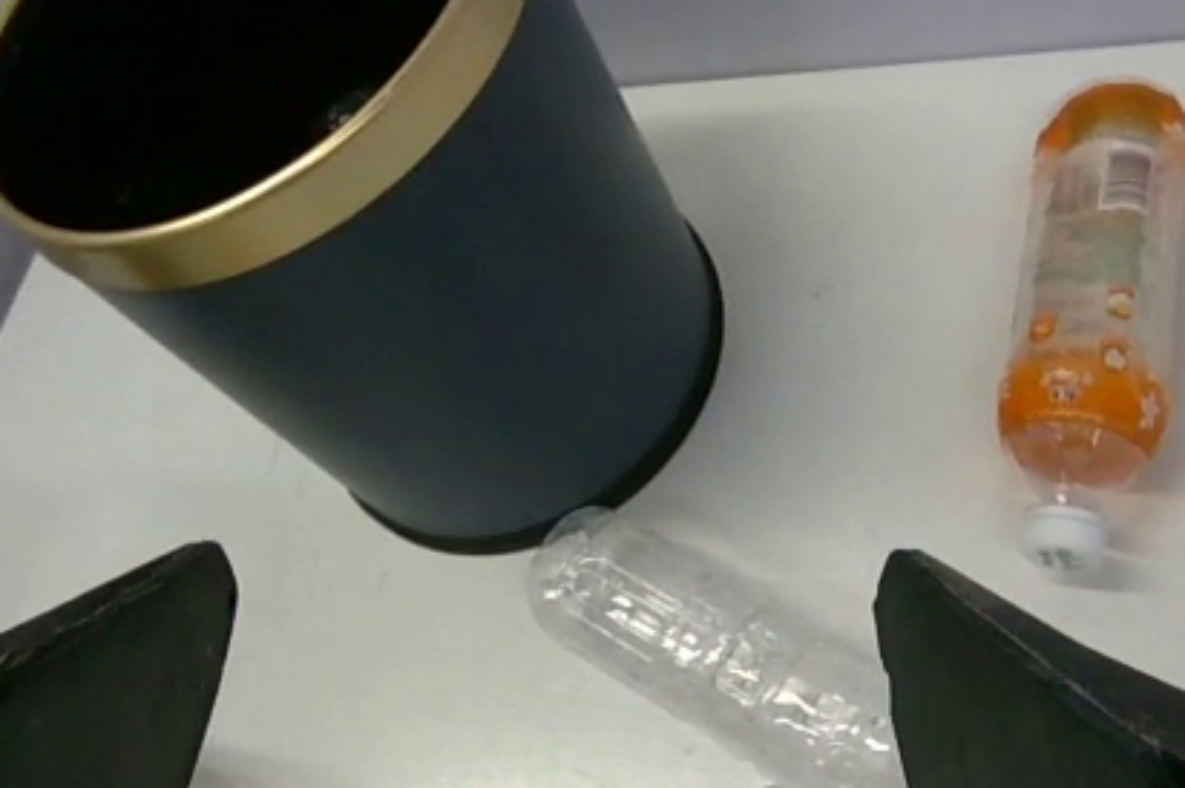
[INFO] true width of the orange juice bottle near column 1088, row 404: 5.9 centimeters
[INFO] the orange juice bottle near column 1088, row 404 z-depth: 42.9 centimeters
